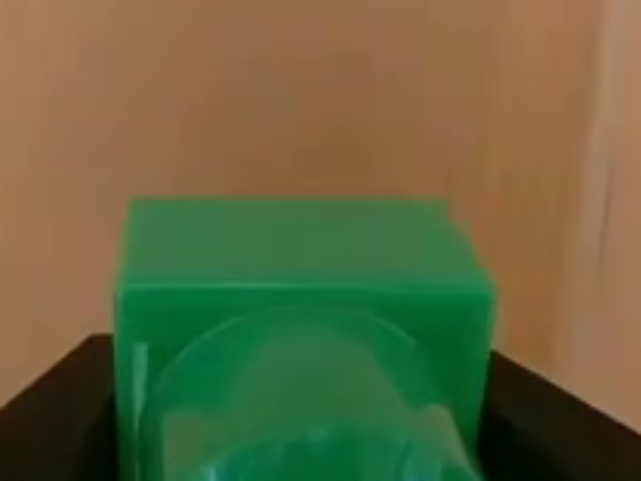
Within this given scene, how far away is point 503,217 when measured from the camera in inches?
5.60

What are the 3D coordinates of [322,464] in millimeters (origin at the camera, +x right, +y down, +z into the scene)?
(0, 15, 70)

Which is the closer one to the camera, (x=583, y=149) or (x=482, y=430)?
(x=482, y=430)

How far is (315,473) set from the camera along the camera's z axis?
7.0 centimetres

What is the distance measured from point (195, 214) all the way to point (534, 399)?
0.116 feet

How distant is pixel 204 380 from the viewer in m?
0.08

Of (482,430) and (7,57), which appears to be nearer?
(482,430)

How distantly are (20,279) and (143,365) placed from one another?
5.9 centimetres

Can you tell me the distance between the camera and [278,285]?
84mm

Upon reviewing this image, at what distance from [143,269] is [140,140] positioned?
50 millimetres

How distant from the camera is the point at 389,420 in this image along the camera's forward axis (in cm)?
7.4

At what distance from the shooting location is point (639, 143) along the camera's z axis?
0.467ft

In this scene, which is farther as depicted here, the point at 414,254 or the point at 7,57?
the point at 7,57

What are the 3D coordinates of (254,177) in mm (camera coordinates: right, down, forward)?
(-9, -9, 136)

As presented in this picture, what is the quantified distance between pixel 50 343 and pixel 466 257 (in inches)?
2.78

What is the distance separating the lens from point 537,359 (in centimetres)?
14.9

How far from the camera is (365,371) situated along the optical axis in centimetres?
7.9
